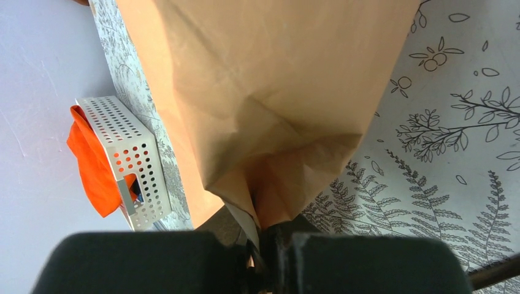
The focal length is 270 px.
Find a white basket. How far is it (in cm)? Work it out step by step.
Position in the image: (127, 140)
Edges: (110, 165), (156, 146)
Size in the image = sqrt((156 - 110)^2 + (165 - 146)^2) = 50 px
Actual size: about 8.1 cm
Distance from the camera = focal length * actual size / size in the image = 270 * 8.1 / 50 = 43.7 cm
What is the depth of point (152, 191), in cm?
51.2
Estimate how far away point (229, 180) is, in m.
0.10
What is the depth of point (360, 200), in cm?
16.4
